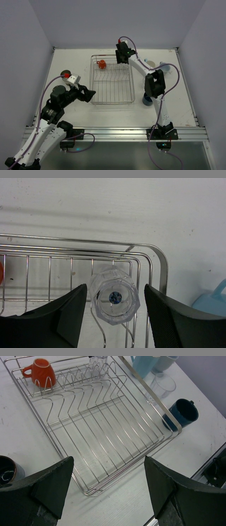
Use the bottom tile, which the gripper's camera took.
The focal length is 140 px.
In this image, which is closer: the orange mug at (40, 372) or point (152, 403)?
Answer:
The orange mug at (40, 372)
Please tell me the depth of point (69, 436) as seen from the camera.
Answer:
0.382 metres
How far away from the viewer does point (10, 464) sit?
Answer:
0.285 metres
how far away is the orange mug at (40, 372) from point (10, 464)
Answer:
0.242 metres
So which is further, point (212, 469) or point (178, 394)?
Answer:
Point (178, 394)
